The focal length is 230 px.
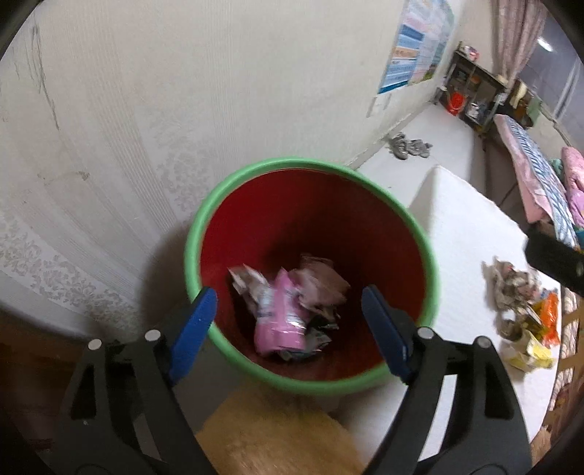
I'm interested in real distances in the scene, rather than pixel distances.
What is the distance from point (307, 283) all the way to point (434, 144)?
1503 millimetres

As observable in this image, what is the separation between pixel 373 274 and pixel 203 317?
25.5cm

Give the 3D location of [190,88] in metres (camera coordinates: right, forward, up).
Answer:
(-0.115, 0.202, 0.164)

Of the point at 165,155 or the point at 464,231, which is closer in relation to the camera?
the point at 165,155

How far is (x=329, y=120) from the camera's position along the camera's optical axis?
512 millimetres

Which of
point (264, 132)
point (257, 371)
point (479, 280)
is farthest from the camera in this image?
point (264, 132)

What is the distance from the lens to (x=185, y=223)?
1.171 ft

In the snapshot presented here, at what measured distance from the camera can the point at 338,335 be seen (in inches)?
13.06

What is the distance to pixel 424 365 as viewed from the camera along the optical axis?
53 millimetres

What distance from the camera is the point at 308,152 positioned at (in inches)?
21.41

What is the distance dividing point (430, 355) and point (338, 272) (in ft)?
0.996

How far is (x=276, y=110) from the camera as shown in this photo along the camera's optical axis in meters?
0.346

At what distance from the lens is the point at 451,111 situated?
5.695 ft

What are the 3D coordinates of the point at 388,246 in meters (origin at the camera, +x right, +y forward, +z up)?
(0.122, 0.259, -0.021)

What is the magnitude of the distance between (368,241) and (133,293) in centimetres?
41.7

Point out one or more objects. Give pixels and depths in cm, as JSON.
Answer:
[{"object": "green-rimmed bin", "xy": [310, 278], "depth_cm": 33.0}]

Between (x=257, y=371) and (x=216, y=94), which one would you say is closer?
(x=257, y=371)

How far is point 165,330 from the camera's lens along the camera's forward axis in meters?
0.071
